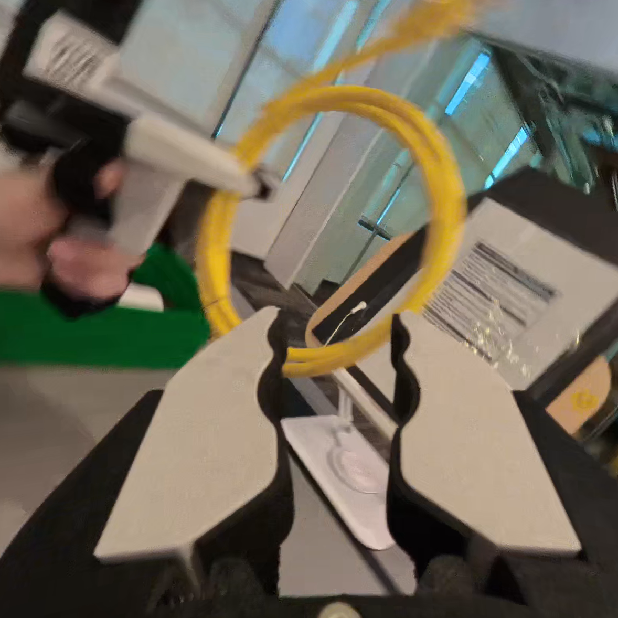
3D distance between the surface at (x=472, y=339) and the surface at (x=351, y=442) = 28.0 cm
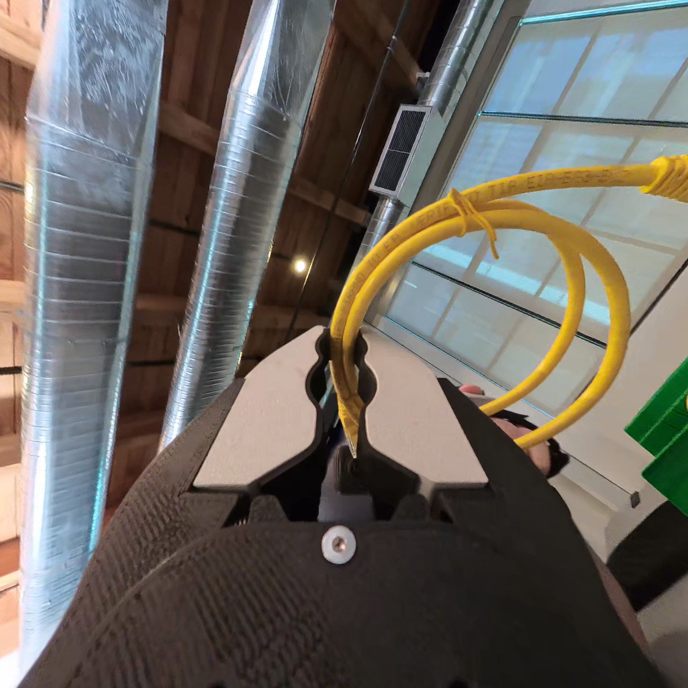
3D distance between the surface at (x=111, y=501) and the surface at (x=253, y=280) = 298.2 cm
